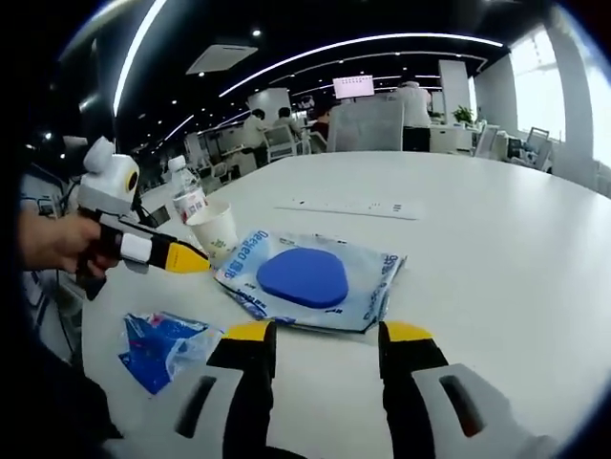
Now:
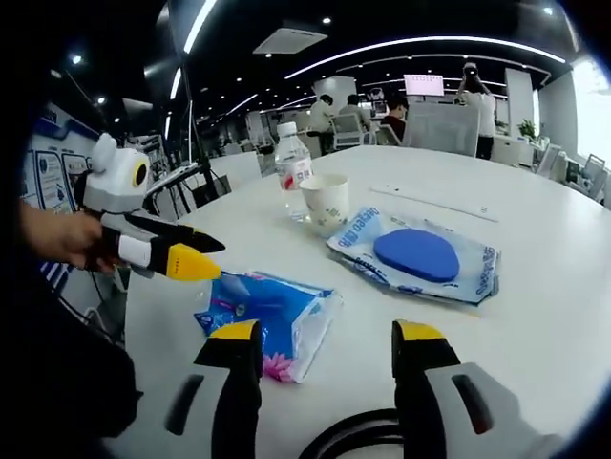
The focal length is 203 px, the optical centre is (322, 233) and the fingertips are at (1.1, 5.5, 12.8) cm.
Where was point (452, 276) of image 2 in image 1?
[336, 299]
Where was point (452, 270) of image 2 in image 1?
[338, 291]
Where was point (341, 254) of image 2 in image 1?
[225, 287]
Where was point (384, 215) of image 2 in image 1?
[273, 237]
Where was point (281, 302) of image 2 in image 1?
[159, 343]
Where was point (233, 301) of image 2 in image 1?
[141, 342]
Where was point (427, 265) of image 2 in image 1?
[308, 289]
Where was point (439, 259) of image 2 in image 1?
[324, 280]
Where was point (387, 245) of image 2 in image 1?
[269, 271]
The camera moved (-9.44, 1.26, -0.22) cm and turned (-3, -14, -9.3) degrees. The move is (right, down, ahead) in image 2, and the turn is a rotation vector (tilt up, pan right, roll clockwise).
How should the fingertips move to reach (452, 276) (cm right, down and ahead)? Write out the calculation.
Same point in image 1: (336, 299)
Lens distortion: too large to triangulate
Estimated depth ≈ 18.9 cm
Right of the camera ≈ 14.5 cm
Down from the camera ≈ 4.8 cm
Offset = (right, down, depth) − fingertips = (14.5, 4.8, 18.9) − (1.1, 5.5, 12.8) = (13.4, -0.7, 6.1) cm
Between the fingers? no
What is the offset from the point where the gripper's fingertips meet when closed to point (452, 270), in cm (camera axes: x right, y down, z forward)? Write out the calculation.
Same point in image 1: (338, 291)
Lens distortion: too large to triangulate
Estimated depth ≈ 19.5 cm
Right of the camera ≈ 15.0 cm
Down from the camera ≈ 4.2 cm
Offset = (right, down, depth) − fingertips = (15.0, 4.2, 19.5) − (1.1, 5.5, 12.8) = (13.9, -1.3, 6.7) cm
Between the fingers? no
